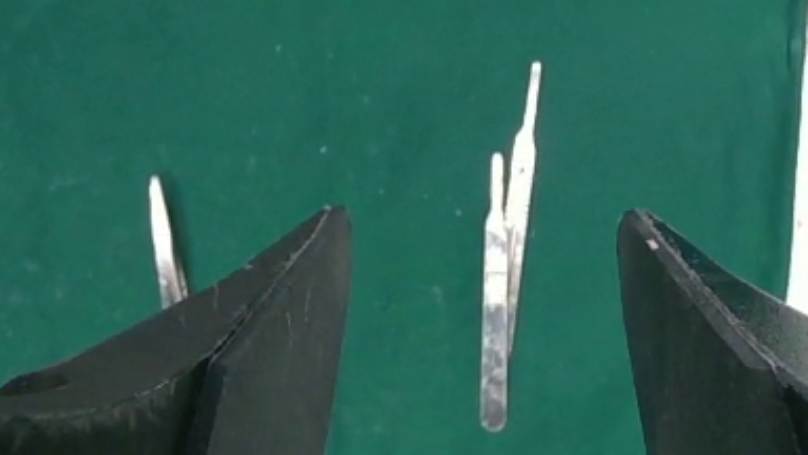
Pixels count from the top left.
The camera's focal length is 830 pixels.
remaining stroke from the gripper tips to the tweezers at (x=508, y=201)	0.11m
